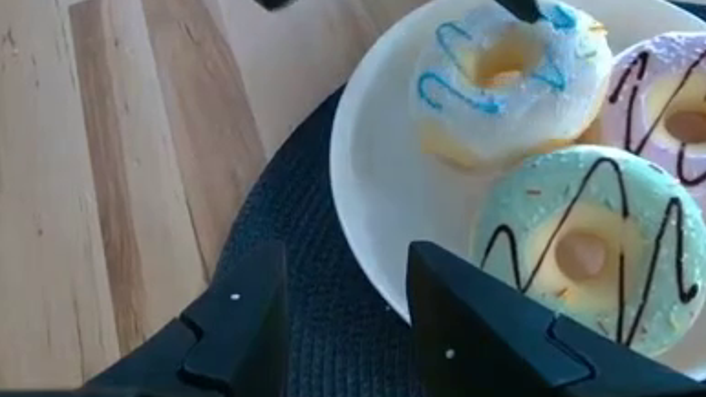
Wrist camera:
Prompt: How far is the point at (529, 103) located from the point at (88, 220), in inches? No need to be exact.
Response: Estimated: 8 inches.

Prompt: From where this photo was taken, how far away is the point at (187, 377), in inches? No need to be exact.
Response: About 2 inches from the camera.

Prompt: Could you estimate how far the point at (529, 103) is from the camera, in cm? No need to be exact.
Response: Close to 24 centimeters.

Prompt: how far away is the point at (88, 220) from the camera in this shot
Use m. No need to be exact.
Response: Roughly 0.28 meters.

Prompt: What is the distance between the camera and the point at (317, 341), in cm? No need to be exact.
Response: It's roughly 25 centimeters from the lens.

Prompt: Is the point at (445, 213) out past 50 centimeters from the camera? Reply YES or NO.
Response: NO

